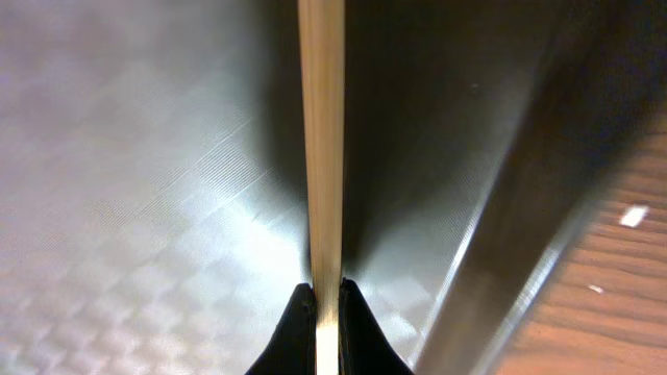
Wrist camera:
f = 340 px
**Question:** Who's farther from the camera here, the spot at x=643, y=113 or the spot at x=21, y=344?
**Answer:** The spot at x=21, y=344.

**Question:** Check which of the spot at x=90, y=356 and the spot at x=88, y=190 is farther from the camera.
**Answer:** The spot at x=90, y=356.

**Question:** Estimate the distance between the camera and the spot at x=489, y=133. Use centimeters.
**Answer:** 7.5 cm.

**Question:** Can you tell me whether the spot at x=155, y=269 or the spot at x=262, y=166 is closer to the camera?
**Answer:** The spot at x=262, y=166.

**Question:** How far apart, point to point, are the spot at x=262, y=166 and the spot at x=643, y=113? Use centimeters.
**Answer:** 8.4 cm.

